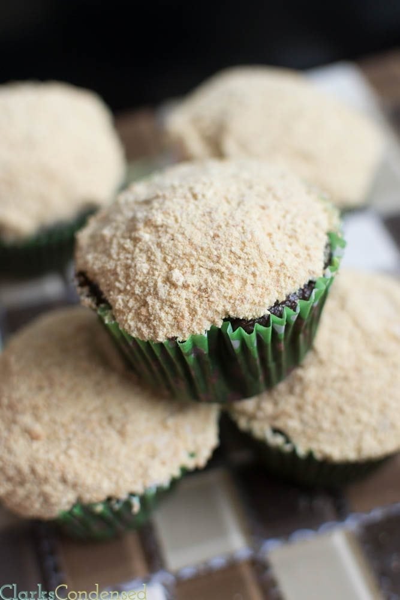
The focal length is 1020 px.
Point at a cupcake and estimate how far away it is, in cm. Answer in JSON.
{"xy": [210, 275], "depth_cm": 26.4}
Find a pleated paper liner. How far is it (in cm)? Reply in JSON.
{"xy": [229, 350], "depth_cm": 27.3}
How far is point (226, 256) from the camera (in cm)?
26.5
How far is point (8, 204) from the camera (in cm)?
35.7
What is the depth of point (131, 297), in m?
0.269
